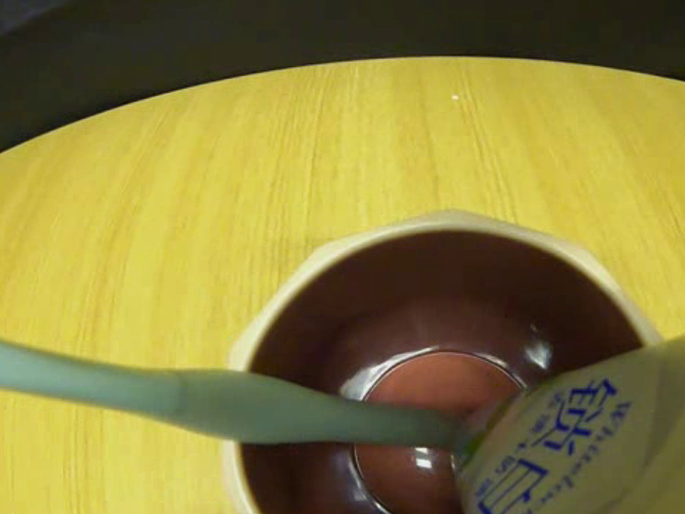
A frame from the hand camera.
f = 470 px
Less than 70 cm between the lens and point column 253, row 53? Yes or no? yes
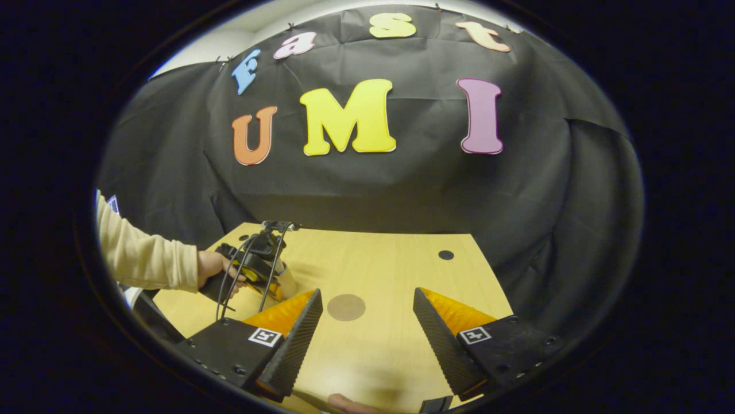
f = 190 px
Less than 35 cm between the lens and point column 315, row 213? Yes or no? no
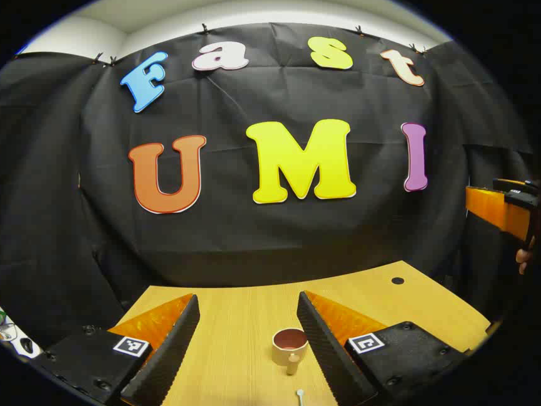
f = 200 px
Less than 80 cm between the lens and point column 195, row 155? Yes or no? yes
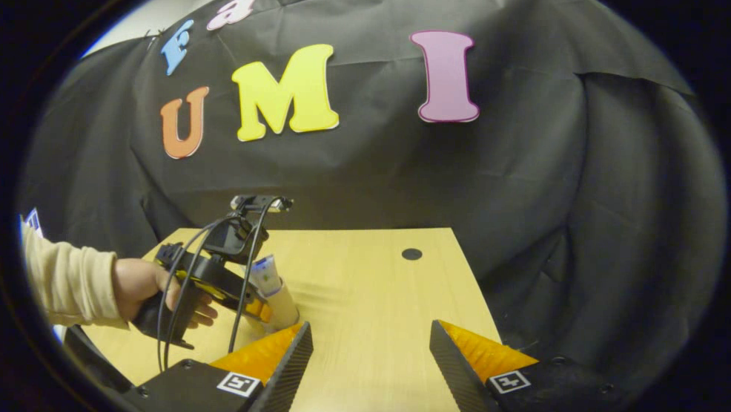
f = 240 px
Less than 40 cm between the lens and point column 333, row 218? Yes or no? no
